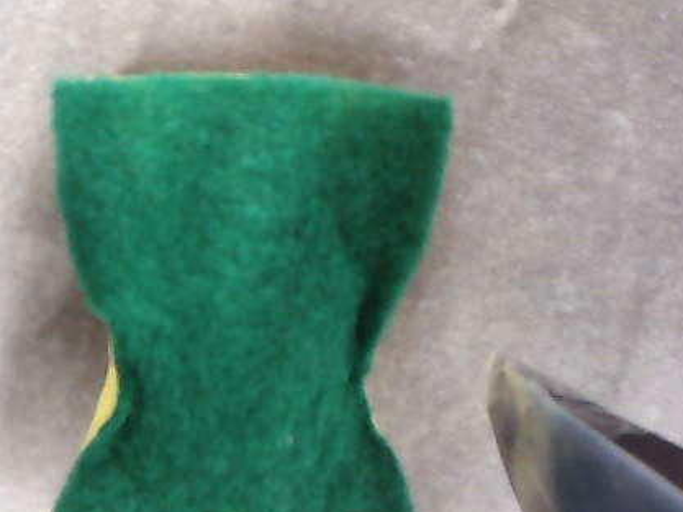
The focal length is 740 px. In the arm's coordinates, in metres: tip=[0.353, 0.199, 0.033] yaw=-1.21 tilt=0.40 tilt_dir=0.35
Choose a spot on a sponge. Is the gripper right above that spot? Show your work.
Sponge: pixel (246, 334)
Going straight down, the gripper lands at: (235, 374)
Gap right in the image ~ 0.002 m
Gap up in the image ~ 0.008 m
Image right, in the arm's axes = (cos(yaw), sin(yaw)) = (cos(-1.21), sin(-1.21)) = (0.353, -0.936)
Image up, in the arm's axes = (-sin(yaw), cos(yaw)) = (0.936, 0.353)
Move = gap right * image right + gap up * image up = 0.002 * (0.353, -0.936) + 0.008 * (0.936, 0.353) = (0.008, 0.001) m
Goal = tip + move = (0.353, 0.199) + (0.008, 0.001) = (0.361, 0.200) m
Distance to move = sqrt(0.008**2 + 0.001**2) = 0.008 m
Lined up (within 0.02 m)? 0.008 < 0.02, so yes
